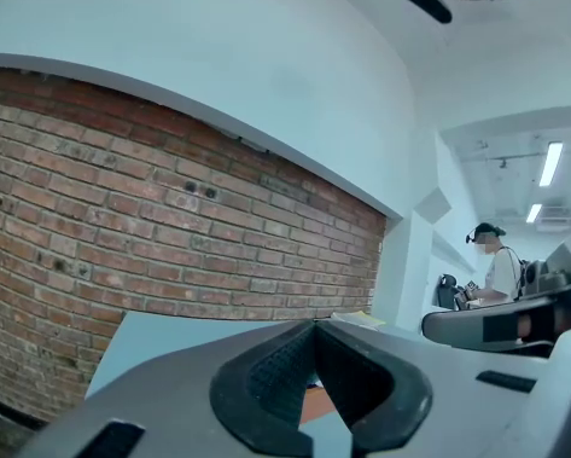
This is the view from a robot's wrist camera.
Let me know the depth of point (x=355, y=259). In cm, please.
97
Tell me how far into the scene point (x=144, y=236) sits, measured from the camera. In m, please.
0.51
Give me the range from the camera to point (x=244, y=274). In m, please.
0.67
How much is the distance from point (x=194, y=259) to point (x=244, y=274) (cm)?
19
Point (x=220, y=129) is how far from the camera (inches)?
24
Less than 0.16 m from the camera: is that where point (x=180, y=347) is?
No.
